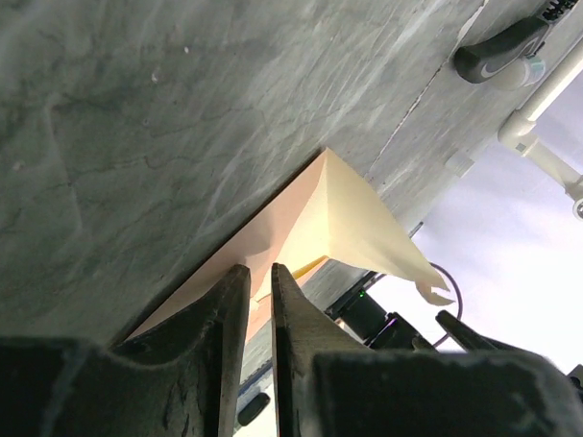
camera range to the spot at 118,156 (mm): 64
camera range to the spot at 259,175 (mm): 109
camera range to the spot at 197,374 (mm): 66
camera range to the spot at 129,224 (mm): 79
